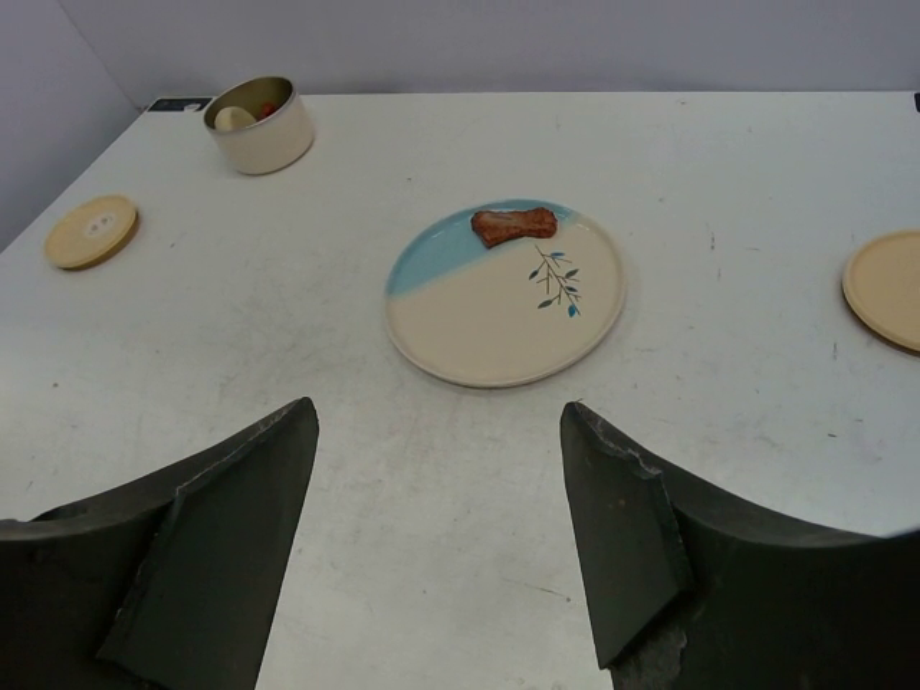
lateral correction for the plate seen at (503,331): right
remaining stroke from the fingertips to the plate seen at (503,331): 223 millimetres
